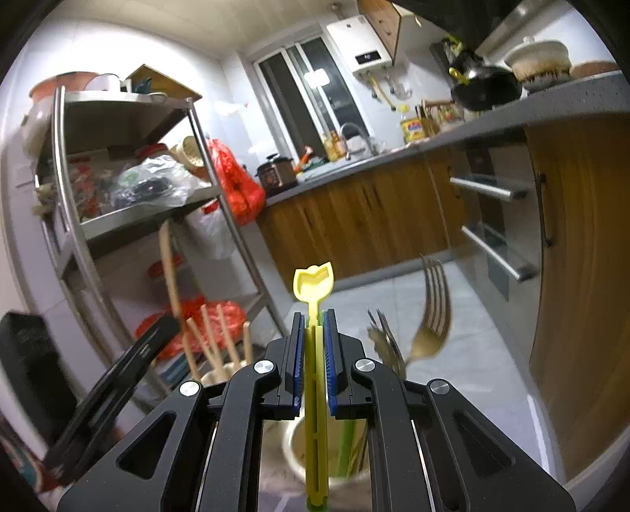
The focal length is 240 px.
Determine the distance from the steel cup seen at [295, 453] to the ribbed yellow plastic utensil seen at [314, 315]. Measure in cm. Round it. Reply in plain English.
They're about 10cm apart.
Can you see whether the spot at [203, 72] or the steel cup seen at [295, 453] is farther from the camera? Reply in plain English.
The spot at [203, 72] is further.
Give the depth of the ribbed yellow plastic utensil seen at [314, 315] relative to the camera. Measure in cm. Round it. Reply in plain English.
Roughly 13cm.
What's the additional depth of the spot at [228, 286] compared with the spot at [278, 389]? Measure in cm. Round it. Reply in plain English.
It's 116cm farther away.
